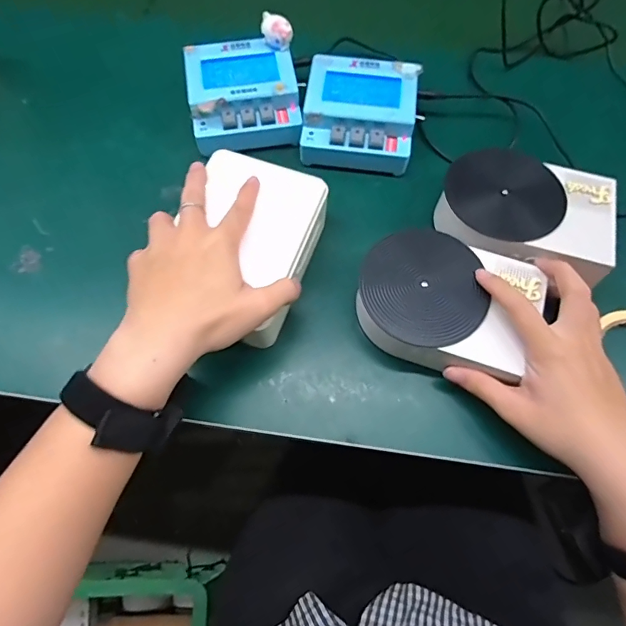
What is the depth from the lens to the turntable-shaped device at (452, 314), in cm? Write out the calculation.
Edges: (366, 255), (542, 313)
Actual size parallel to the image plane ≈ 14.7 cm
Size in the image = √((542 − 366)² + (313 − 255)²) = 185 px
Focal length ≈ 440 px
Distance from the camera = focal length × actual size ÷ size in the image = 440 × 14.7 ÷ 185 = 35.0 cm
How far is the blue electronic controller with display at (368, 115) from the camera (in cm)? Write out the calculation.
Edges: (365, 58), (353, 170)
Actual size parallel to the image plane ≈ 10.7 cm
Size in the image = √((365 − 353)² + (170 − 58)²) = 113 px
Distance from the camera = focal length × actual size ÷ size in the image = 440 × 10.7 ÷ 113 = 41.7 cm
